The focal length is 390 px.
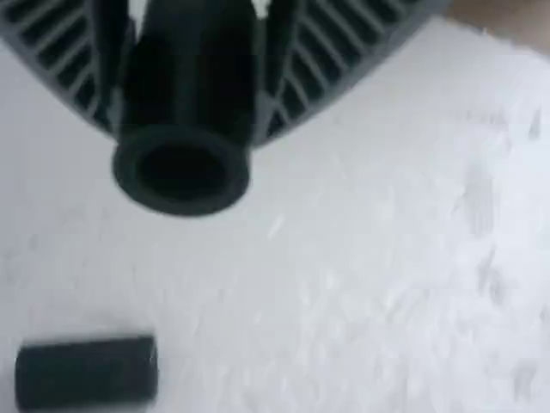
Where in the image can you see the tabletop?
(387, 258)

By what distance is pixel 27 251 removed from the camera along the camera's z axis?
0.870 feet

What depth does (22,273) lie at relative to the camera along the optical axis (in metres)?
0.270

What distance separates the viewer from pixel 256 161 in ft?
0.783

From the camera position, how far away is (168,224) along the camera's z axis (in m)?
0.253

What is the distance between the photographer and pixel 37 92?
0.232 meters

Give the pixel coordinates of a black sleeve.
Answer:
[182,172]

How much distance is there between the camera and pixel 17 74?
22.9 cm
